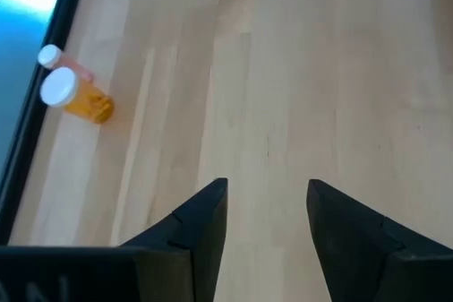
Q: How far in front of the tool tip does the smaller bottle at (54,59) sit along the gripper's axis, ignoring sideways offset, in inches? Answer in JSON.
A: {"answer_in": 9.9}
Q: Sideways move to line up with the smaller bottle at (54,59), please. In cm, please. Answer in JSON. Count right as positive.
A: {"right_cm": -23.1}
